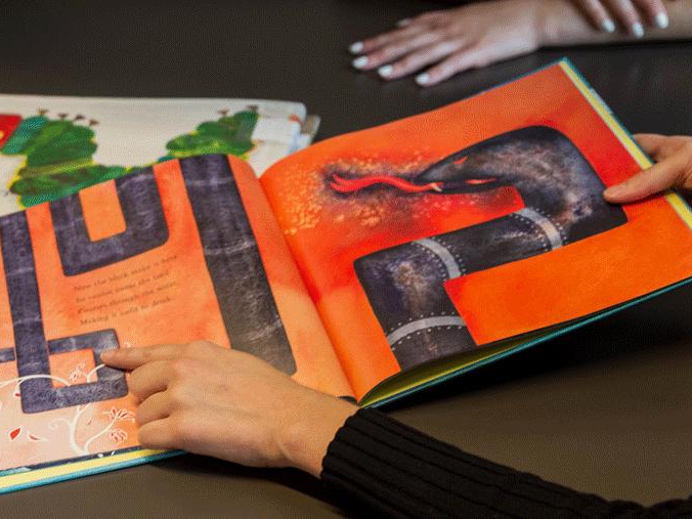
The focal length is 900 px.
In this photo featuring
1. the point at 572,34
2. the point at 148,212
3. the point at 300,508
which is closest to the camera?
the point at 300,508

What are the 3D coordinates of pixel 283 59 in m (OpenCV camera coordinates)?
(-0.08, -0.25, 1.13)

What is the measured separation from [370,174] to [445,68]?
13.8 inches

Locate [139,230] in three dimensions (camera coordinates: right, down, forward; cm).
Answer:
(-17, -2, 75)

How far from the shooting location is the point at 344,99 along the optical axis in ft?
3.46

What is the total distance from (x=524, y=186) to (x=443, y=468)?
276 mm

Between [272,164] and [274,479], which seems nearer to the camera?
[274,479]

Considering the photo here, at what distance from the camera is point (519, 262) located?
27.5 inches

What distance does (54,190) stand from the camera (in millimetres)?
844

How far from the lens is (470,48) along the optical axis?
1.12m

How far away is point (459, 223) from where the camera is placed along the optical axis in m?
0.73

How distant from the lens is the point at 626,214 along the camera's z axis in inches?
28.3

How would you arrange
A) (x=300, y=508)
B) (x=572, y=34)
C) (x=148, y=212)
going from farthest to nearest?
(x=572, y=34) > (x=148, y=212) > (x=300, y=508)

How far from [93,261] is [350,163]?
24cm

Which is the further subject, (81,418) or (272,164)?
(272,164)

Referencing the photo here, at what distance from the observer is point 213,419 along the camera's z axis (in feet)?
2.00

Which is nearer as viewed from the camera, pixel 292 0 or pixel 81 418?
pixel 81 418

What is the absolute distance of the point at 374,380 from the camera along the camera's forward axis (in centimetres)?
64

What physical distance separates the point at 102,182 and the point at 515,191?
0.36 meters

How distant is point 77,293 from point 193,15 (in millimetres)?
641

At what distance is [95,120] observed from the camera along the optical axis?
37.5 inches

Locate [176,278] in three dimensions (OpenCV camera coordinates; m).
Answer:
(-0.14, 0.02, 0.72)

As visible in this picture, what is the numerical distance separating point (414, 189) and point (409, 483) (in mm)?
283
